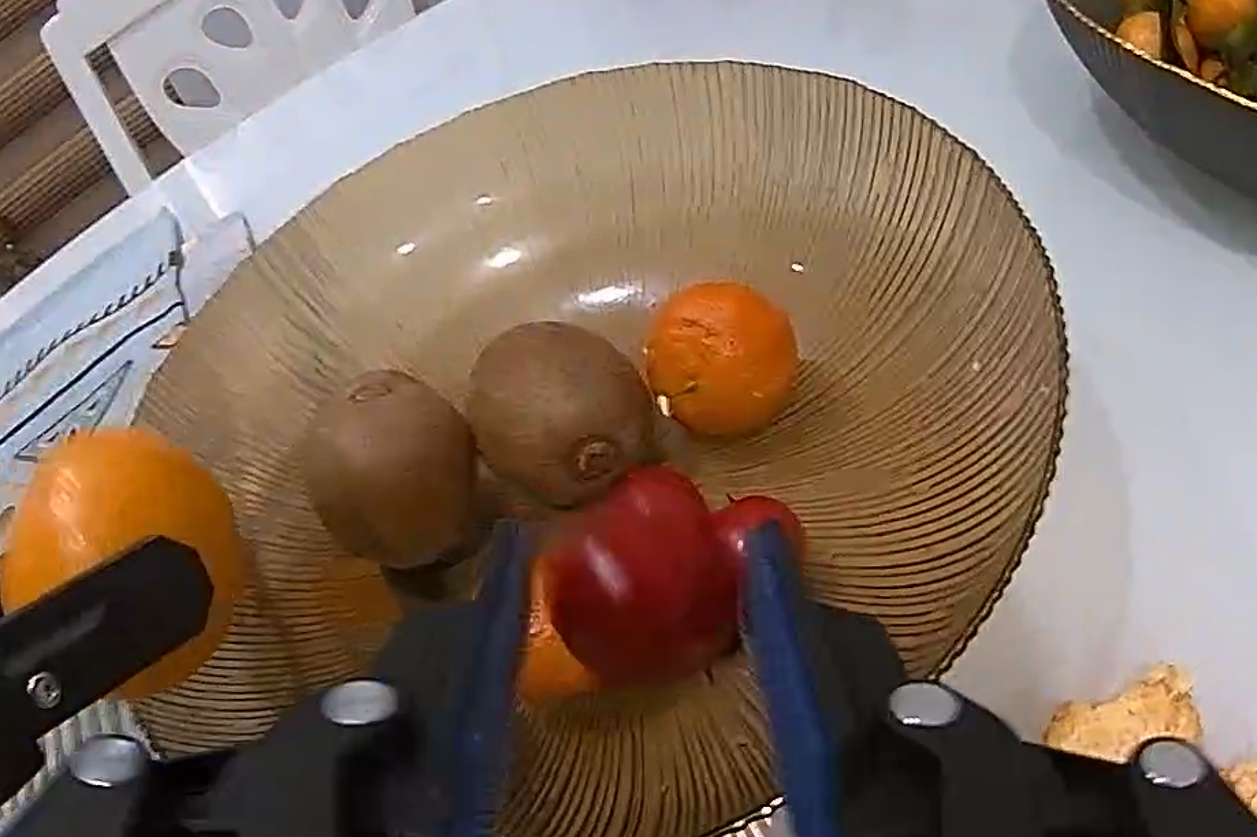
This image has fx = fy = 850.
**In a photo editor, should I drag the big orange near (x=110, y=517) left or right to bring it horizontally closer to the red tomato near (x=636, y=592)?**
right

**Suppose a leash fixed at the camera lets a toy go as far as the big orange near (x=110, y=517) at most. Could the toy get to the mandarin near (x=721, y=357)?**
no

**If the gripper were lined up over the big orange near (x=110, y=517) but meant to reach the mandarin near (x=721, y=357), which way should it shift in the image, left or right?**
right

